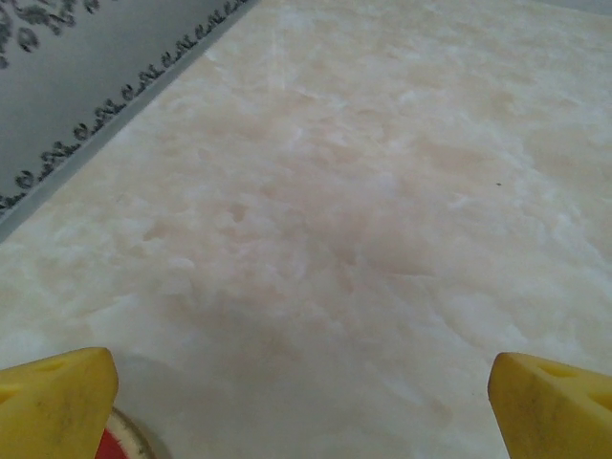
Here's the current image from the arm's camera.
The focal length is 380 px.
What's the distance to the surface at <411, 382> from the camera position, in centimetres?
17.3 centimetres
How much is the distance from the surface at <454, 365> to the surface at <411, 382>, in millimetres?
23 millimetres
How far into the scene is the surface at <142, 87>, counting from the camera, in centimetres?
35.3 centimetres
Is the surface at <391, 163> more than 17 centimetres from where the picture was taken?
Yes
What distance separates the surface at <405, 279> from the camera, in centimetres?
20.3 centimetres
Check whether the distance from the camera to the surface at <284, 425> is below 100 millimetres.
No
